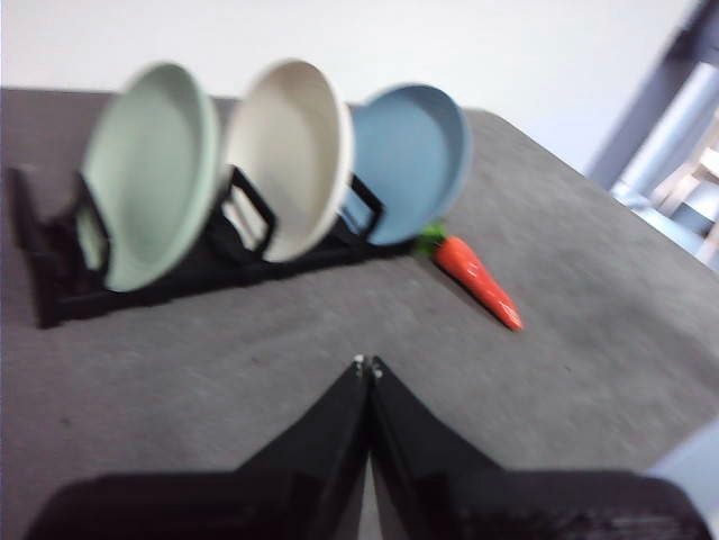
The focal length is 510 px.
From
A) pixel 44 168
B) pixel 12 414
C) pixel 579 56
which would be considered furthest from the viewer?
pixel 579 56

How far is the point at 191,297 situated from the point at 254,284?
0.212 ft

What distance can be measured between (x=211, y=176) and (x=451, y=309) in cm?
31.6

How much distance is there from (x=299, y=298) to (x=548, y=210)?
539 mm

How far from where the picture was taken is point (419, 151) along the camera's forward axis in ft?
2.002

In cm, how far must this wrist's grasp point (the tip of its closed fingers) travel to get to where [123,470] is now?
29.1

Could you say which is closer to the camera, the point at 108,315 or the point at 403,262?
the point at 108,315

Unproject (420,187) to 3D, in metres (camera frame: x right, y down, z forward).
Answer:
(0.062, -0.097, 0.595)

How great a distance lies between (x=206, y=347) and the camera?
1.457 ft

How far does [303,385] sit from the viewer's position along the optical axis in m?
0.443

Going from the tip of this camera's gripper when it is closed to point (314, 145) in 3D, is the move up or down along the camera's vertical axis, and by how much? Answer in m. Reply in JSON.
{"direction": "up", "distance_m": 0.149}

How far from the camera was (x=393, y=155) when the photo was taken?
0.629 metres

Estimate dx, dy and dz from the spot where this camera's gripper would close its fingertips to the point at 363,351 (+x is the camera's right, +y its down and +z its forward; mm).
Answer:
(-4, 52, 363)

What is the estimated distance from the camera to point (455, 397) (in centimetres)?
48.8

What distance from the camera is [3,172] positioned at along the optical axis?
538 mm

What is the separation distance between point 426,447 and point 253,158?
517 mm

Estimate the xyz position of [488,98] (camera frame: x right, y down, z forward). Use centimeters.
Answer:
(28.2, -40.4, 120.1)

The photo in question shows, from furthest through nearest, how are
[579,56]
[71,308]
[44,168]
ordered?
1. [579,56]
2. [44,168]
3. [71,308]

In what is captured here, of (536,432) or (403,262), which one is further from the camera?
(403,262)

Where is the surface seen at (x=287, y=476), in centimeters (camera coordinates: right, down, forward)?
(-0.9, 2.3, 5.7)

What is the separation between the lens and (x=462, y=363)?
1.724ft

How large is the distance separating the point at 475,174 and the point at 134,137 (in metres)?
0.593

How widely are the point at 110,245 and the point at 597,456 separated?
1.552ft

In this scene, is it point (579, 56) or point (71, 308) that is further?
point (579, 56)

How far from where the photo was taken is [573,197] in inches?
37.92

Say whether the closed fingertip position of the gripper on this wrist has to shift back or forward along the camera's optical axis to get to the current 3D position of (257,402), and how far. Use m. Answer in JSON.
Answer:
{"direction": "forward", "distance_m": 0.284}

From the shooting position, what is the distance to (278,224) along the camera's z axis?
19.50 inches
